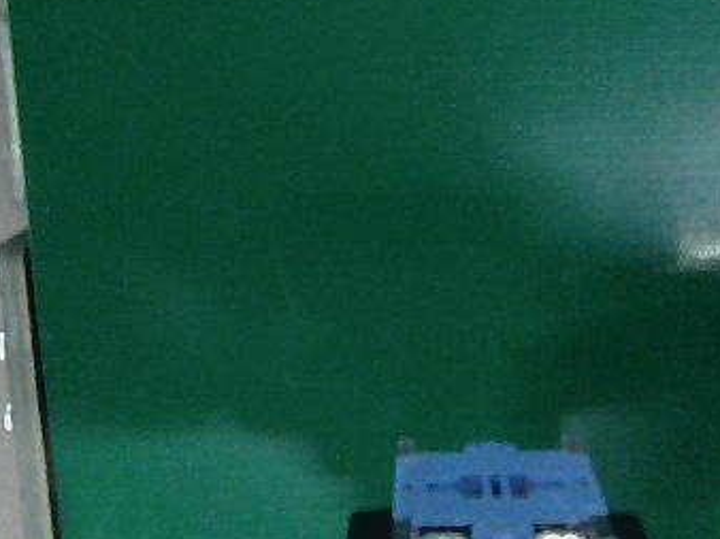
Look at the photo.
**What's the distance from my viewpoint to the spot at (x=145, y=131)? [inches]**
roughly 6.8in

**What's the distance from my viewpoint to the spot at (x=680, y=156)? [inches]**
roughly 6.8in

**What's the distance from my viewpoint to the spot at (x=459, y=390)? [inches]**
roughly 7.3in

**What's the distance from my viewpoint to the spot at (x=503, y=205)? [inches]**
roughly 6.9in

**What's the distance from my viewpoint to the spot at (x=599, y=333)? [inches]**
roughly 7.2in

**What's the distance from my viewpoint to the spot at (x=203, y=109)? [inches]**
roughly 6.8in

